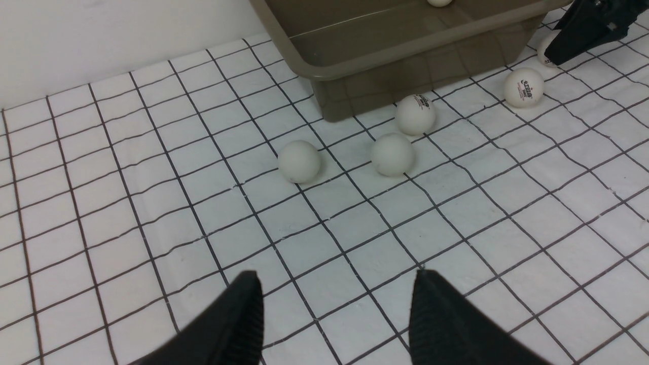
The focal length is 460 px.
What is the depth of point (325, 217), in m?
0.412
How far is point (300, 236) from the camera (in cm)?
40.1
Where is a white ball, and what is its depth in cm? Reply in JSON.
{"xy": [416, 115], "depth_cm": 44.5}
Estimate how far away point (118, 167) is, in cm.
46.2
